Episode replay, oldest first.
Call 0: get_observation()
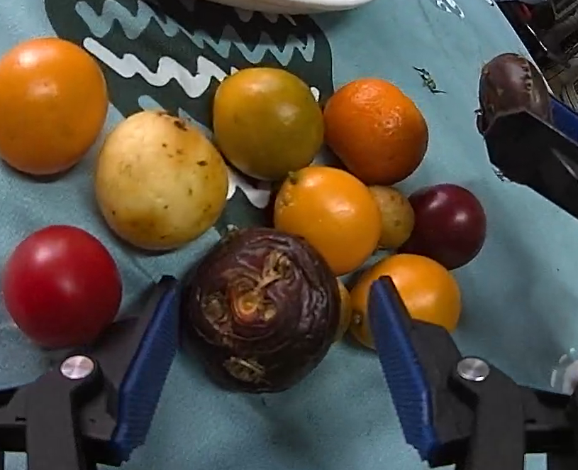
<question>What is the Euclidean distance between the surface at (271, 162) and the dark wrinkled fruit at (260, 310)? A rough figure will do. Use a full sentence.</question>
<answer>The real-world distance between the surface at (271, 162) and the dark wrinkled fruit at (260, 310) is approximately 5 centimetres.</answer>
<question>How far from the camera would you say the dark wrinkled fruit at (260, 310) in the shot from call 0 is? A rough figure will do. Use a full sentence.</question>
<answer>The estimated depth of the dark wrinkled fruit at (260, 310) in the shot from call 0 from the camera is 11 centimetres.</answer>
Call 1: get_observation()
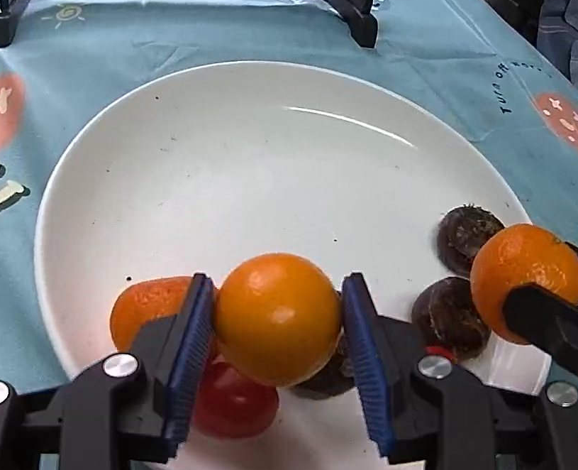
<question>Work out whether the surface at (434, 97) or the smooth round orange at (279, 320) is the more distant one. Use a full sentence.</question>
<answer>Checking the surface at (434, 97) against the smooth round orange at (279, 320), the farther from the camera turns out to be the surface at (434, 97).</answer>
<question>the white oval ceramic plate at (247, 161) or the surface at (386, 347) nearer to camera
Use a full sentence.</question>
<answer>Weighing the white oval ceramic plate at (247, 161) against the surface at (386, 347) for camera distance, the nearer is the surface at (386, 347).</answer>
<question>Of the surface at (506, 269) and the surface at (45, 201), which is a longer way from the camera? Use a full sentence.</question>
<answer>Between the surface at (506, 269) and the surface at (45, 201), the object deeper in the scene is the surface at (45, 201).</answer>
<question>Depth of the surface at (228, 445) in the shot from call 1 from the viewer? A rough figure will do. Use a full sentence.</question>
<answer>As far as I can tell, the surface at (228, 445) in the shot from call 1 is 15 centimetres from the camera.</answer>
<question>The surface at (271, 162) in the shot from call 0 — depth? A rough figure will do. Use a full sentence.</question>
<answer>Looking through the camera, the surface at (271, 162) in the shot from call 0 is about 14 centimetres away.</answer>
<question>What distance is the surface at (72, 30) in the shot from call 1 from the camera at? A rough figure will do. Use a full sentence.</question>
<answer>Measured from the camera, the surface at (72, 30) in the shot from call 1 is 30 centimetres away.</answer>
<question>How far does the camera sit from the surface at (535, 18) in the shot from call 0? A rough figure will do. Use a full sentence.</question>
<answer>The estimated depth of the surface at (535, 18) in the shot from call 0 from the camera is 93 centimetres.</answer>
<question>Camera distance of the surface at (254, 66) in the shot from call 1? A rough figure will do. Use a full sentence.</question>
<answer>Seen from the camera, the surface at (254, 66) in the shot from call 1 lies at a depth of 26 centimetres.</answer>
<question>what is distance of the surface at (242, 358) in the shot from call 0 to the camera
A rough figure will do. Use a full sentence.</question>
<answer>From where the picture was taken, the surface at (242, 358) in the shot from call 0 is about 11 centimetres away.</answer>
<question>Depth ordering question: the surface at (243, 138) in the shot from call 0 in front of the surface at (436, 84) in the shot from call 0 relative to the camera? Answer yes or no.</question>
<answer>yes</answer>
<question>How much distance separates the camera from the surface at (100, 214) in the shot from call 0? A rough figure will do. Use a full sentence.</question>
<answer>The camera is separated from the surface at (100, 214) in the shot from call 0 by 12 centimetres.</answer>
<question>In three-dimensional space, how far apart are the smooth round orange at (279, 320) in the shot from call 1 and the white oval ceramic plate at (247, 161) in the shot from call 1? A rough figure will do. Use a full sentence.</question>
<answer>Taking depth into account, the smooth round orange at (279, 320) in the shot from call 1 and the white oval ceramic plate at (247, 161) in the shot from call 1 are 15 centimetres apart.</answer>
